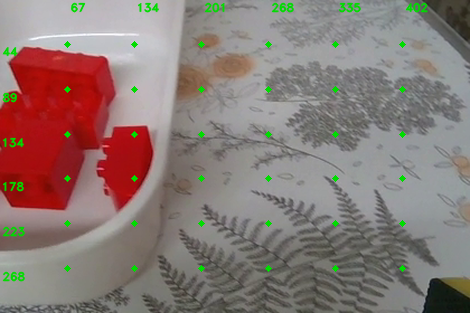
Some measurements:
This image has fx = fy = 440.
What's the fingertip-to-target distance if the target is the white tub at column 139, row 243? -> 10.2 centimeters
